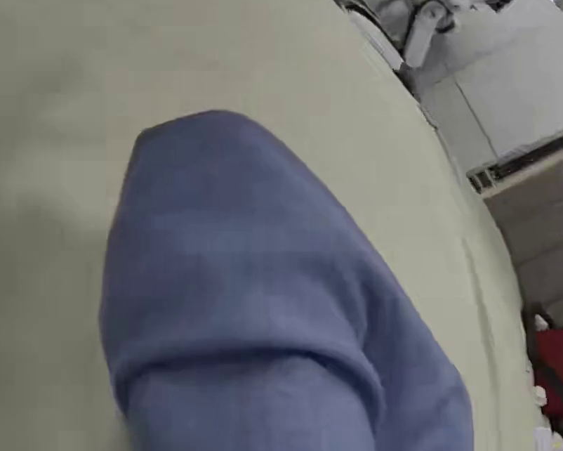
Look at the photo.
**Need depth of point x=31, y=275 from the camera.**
4 inches

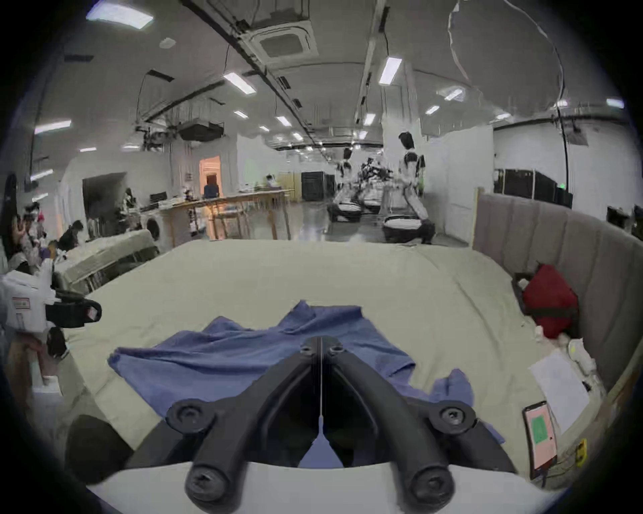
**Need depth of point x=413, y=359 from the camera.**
13 inches

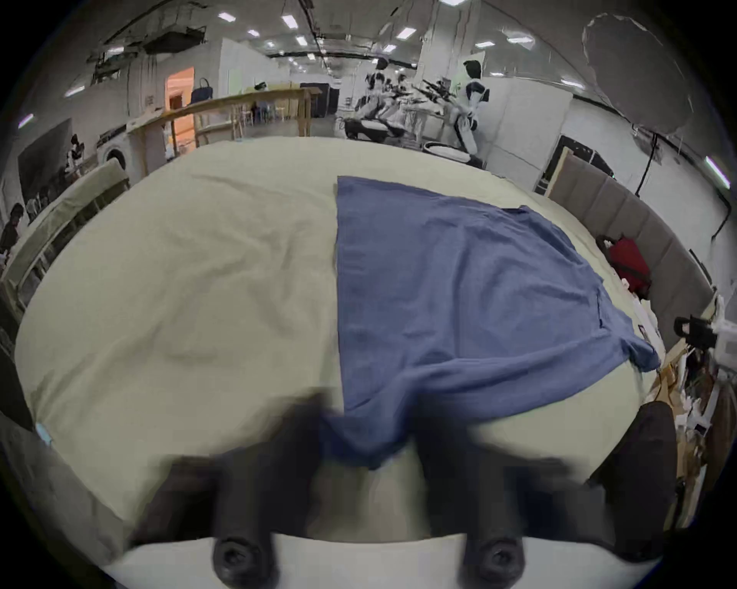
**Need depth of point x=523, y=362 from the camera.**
7 inches

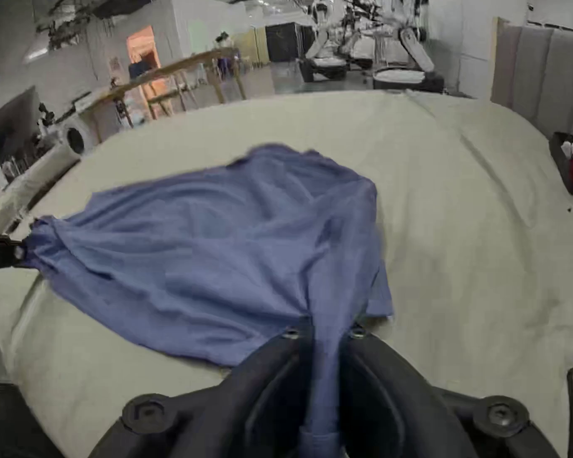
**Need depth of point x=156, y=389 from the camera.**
7 inches

